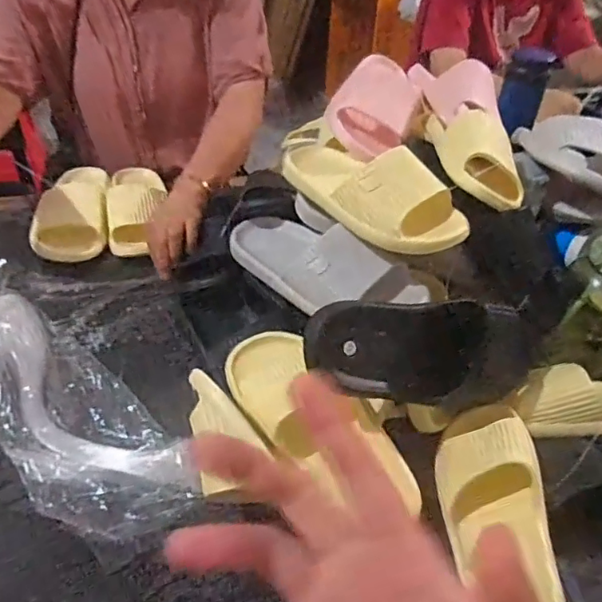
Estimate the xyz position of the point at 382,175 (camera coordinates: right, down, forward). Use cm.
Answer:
(8.7, -13.4, 58.3)

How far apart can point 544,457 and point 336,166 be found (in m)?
0.399

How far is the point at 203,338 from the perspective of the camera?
0.690m

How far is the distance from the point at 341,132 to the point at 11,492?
52.5 centimetres

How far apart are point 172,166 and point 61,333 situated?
0.451m

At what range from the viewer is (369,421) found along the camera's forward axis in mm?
554

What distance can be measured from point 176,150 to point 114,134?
4.23 inches

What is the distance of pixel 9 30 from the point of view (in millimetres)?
910

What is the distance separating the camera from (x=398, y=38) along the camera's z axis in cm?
237.7

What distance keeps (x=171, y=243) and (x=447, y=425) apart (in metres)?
0.425

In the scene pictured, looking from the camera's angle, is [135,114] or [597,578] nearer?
[597,578]

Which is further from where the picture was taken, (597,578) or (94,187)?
(94,187)

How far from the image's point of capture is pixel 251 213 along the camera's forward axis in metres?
0.713

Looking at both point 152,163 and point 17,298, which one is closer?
point 17,298

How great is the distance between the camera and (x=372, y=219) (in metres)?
0.574

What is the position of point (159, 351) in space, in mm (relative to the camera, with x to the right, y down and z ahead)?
(-180, 65, 710)

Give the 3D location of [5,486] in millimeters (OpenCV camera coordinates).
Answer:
(-285, 180, 546)

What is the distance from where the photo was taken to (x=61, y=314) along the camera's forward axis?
2.357 feet

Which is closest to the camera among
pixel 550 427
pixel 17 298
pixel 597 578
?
pixel 597 578

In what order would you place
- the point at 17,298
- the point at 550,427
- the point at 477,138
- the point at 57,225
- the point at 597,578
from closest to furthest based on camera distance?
the point at 597,578, the point at 550,427, the point at 477,138, the point at 17,298, the point at 57,225

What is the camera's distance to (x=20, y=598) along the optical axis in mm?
470

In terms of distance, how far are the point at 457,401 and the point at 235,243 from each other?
1.079 ft

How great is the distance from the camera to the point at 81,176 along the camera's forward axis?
95.3cm
